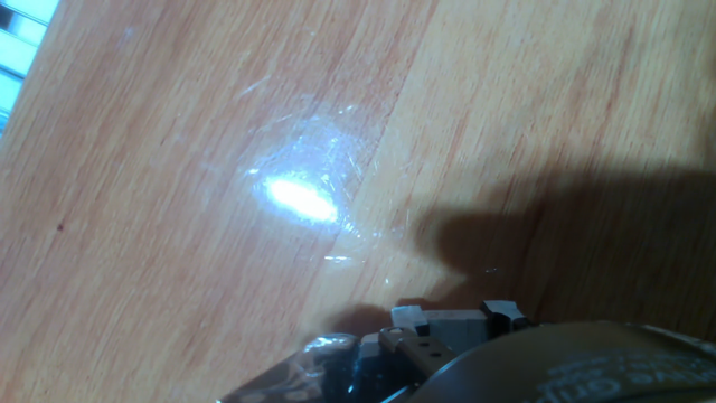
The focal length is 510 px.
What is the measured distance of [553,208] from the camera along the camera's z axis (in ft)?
0.787

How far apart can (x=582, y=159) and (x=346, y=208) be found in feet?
0.373

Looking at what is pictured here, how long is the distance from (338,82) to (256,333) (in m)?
0.125

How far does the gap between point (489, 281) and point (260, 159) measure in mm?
123

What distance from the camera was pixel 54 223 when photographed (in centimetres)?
24.0

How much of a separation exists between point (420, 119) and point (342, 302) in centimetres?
9.5

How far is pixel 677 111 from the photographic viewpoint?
23.9 cm

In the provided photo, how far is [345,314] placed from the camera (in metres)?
0.241

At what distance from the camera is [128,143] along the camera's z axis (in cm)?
24.0

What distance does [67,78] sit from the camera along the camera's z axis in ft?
0.787

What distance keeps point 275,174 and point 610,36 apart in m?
0.170

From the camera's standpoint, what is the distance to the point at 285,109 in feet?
0.787

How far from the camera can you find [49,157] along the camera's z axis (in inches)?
9.45

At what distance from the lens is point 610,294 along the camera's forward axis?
240 millimetres

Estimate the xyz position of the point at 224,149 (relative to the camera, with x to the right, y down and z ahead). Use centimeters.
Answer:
(-6.7, -2.6, 24.0)

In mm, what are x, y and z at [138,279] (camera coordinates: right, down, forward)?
(-108, 35, 241)

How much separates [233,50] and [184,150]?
52 mm

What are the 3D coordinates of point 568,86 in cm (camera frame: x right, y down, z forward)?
(9.6, -5.5, 23.9)
